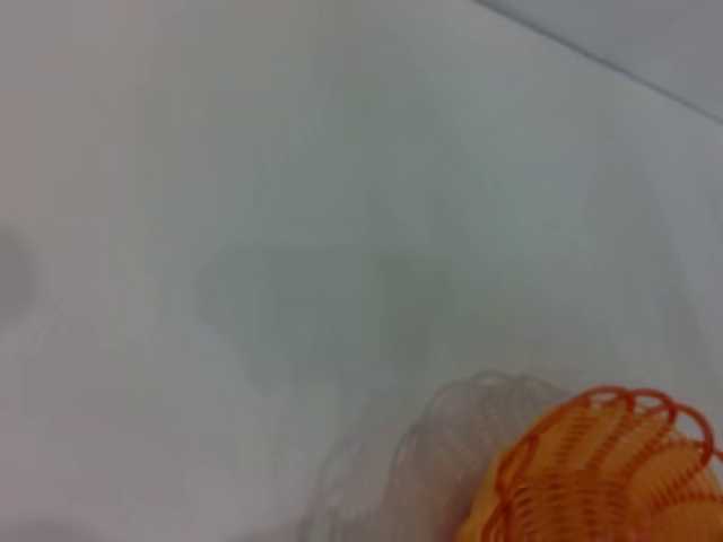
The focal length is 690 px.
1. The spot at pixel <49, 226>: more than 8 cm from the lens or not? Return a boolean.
True
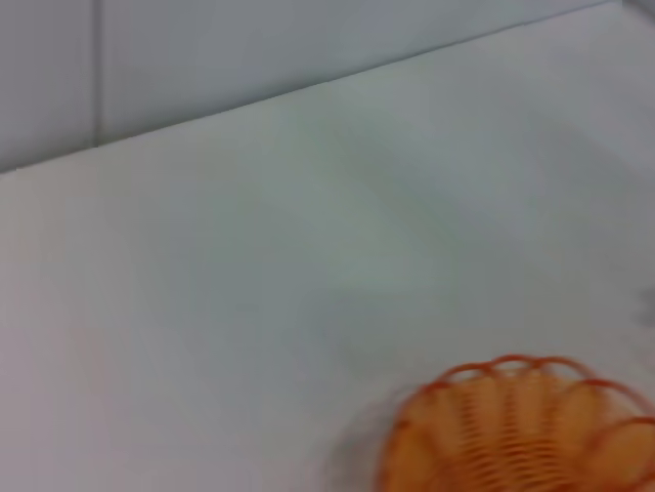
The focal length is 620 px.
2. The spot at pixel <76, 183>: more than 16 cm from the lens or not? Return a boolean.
True
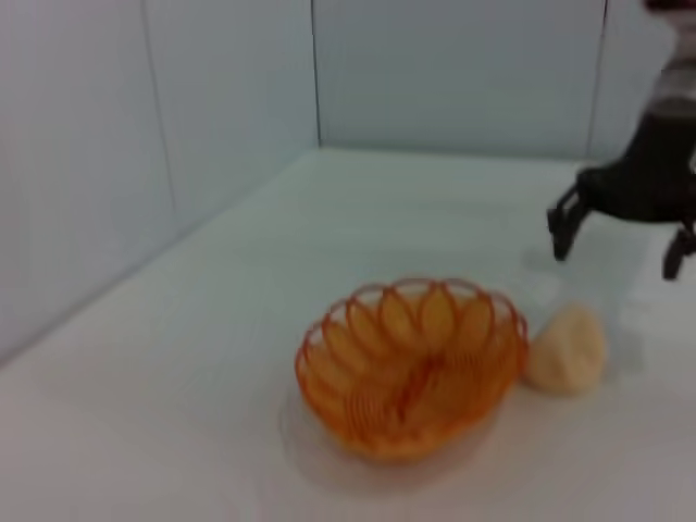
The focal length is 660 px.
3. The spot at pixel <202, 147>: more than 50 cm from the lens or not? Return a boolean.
True
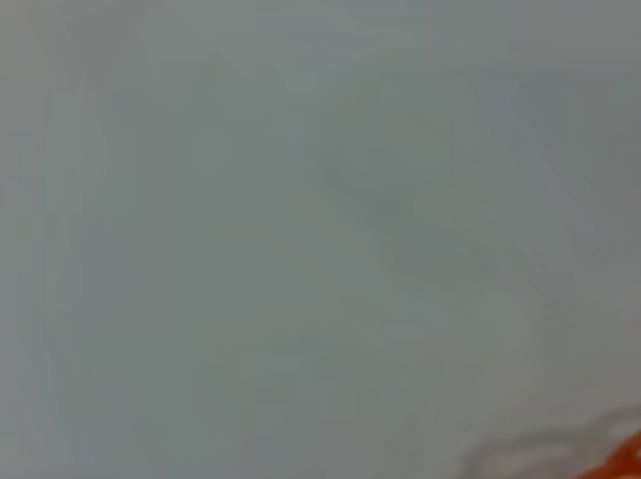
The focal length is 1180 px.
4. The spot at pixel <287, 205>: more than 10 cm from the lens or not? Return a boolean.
True
